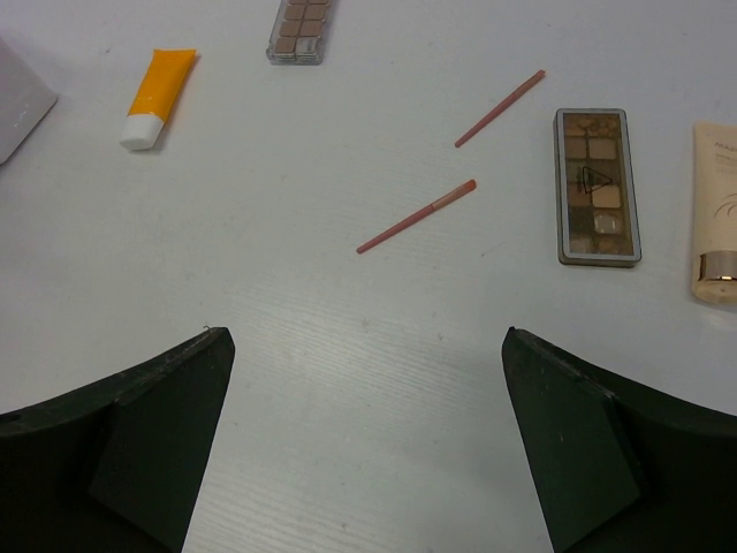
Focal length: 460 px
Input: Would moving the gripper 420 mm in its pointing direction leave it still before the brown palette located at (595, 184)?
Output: no
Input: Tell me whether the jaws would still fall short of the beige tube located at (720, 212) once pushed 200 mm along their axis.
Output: no
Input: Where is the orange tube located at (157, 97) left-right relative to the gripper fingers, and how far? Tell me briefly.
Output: About 190 mm left, I think.
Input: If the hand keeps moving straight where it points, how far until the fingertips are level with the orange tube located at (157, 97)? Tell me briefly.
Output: Roughly 304 mm.
